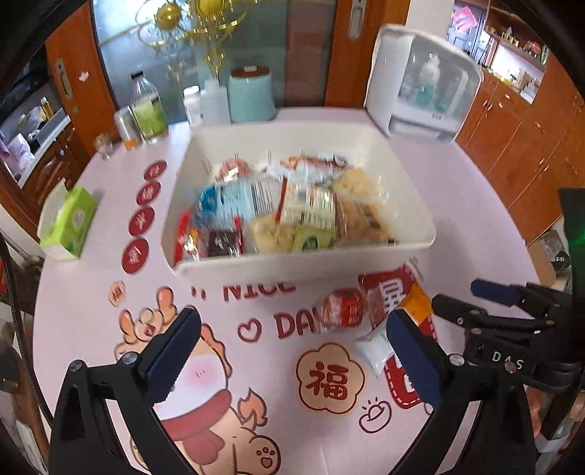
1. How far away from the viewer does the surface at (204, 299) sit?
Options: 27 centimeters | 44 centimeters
27 centimeters
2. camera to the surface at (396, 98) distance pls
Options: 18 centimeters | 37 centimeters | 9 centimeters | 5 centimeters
37 centimeters
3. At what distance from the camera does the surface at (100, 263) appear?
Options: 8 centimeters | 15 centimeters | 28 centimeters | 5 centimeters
28 centimeters
